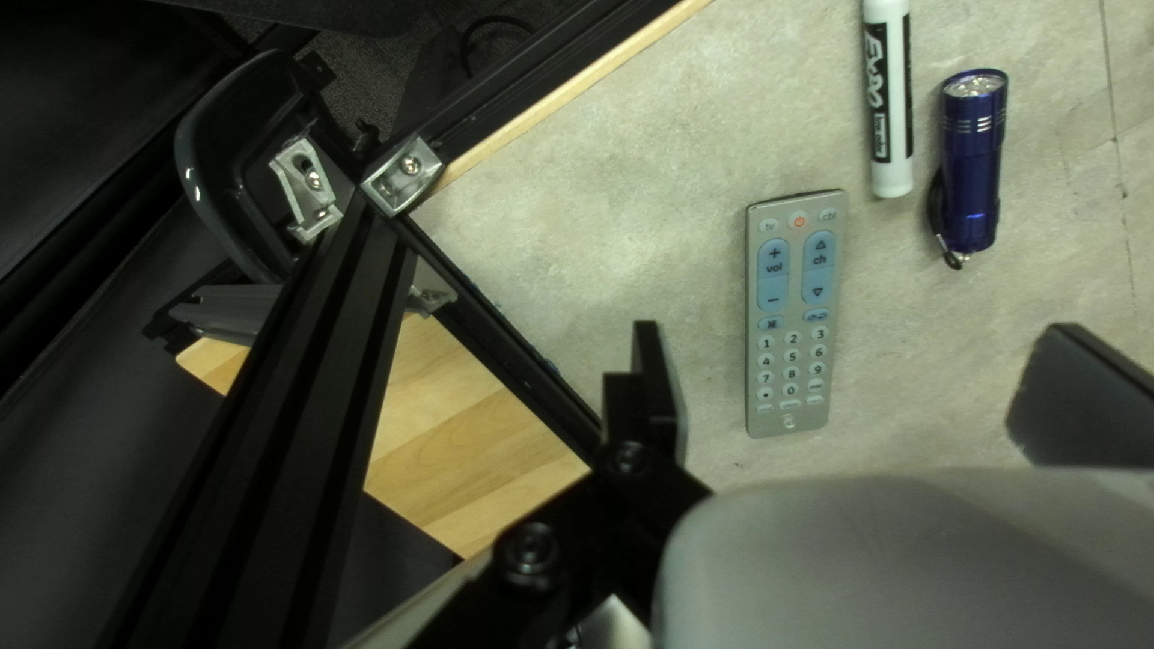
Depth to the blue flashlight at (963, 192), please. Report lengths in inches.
roughly 12.1 in

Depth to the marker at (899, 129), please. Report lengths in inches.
roughly 11.2 in

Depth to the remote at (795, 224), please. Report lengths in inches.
roughly 12.1 in

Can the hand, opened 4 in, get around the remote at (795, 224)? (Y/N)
Y

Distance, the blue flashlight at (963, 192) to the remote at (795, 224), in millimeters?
roughly 82 mm

